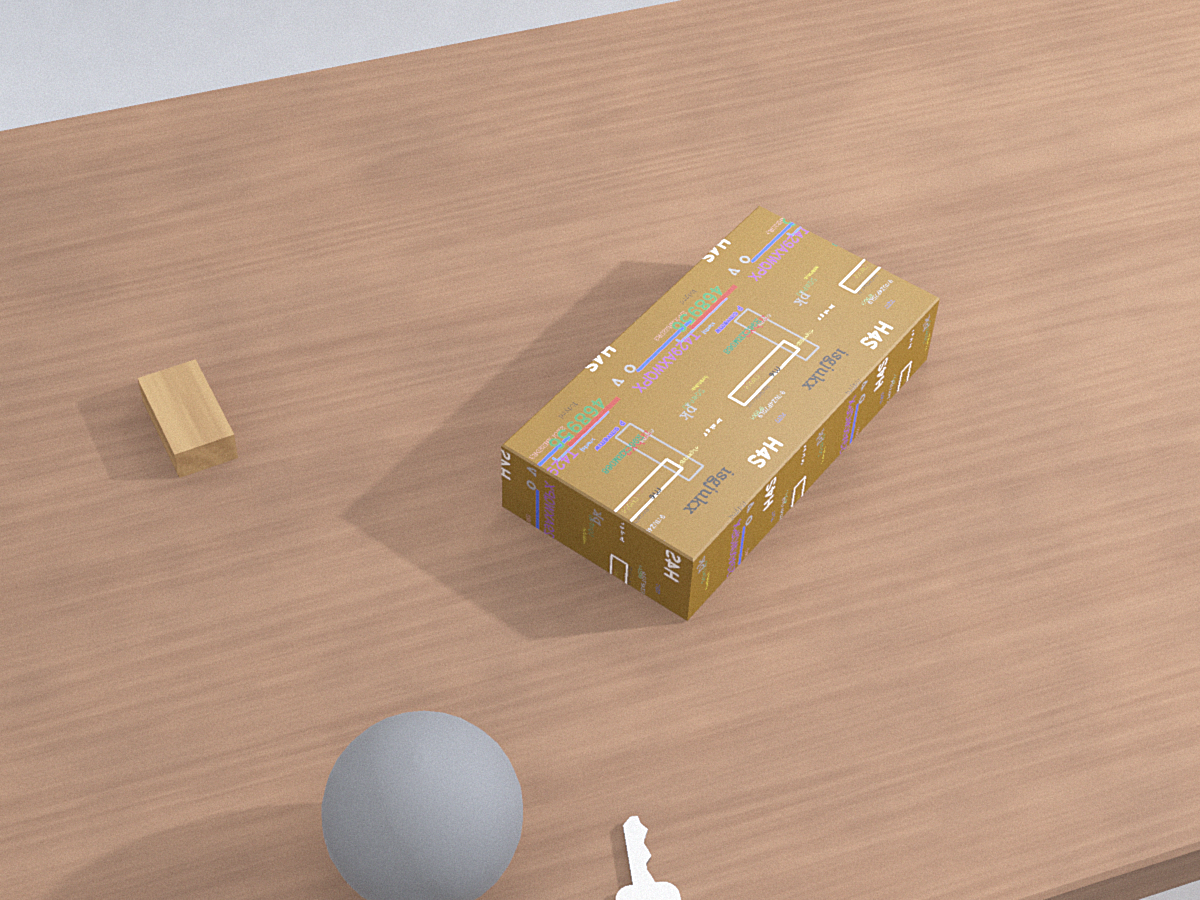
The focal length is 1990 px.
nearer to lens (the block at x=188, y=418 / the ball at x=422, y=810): the ball
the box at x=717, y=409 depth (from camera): 77.8 cm
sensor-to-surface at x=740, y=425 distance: 77.2 cm
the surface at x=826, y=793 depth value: 70.9 cm
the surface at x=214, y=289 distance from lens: 86.8 cm
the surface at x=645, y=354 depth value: 79.6 cm
